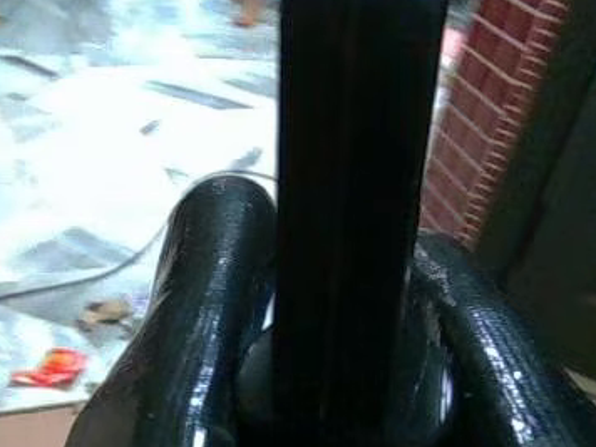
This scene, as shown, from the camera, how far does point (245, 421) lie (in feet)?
0.20

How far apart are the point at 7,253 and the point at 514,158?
0.92m

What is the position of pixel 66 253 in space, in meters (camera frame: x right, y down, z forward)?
(-0.445, 0.058, 1.293)

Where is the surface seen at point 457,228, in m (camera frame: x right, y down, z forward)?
(0.263, 0.009, 1.142)

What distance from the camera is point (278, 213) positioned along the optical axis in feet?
0.19

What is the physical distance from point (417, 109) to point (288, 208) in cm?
1.4

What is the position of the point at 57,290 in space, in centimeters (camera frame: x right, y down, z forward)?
(-43.2, 12.0, 121.0)

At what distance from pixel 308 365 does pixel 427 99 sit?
2.5cm

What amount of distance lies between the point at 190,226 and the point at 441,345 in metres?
0.03

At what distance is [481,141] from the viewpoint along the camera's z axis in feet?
3.51

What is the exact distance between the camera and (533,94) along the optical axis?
97.9cm

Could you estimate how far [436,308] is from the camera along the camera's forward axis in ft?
0.24

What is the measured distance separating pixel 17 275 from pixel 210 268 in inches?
49.71

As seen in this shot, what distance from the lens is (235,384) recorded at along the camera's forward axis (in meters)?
0.06

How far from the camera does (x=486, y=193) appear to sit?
1.07m

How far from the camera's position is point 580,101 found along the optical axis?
100.4 centimetres

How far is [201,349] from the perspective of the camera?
6.2cm
